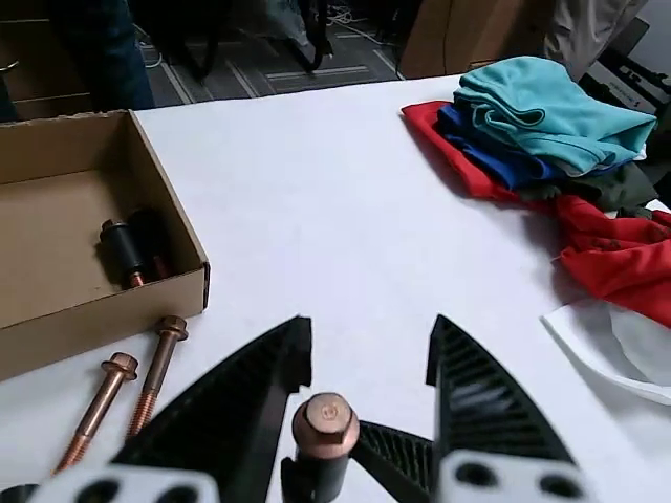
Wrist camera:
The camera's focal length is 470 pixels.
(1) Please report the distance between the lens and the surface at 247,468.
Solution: 8.1 cm.
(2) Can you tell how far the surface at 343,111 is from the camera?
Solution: 51.0 cm.
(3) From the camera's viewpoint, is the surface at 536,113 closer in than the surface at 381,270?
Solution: Nope.
